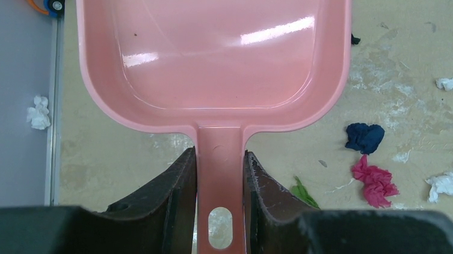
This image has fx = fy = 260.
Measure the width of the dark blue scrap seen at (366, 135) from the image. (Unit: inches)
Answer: 1.8
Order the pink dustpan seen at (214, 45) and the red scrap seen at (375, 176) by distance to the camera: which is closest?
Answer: pink dustpan
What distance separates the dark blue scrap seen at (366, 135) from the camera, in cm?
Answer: 36.8
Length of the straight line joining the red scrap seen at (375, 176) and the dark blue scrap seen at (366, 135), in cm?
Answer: 5.7
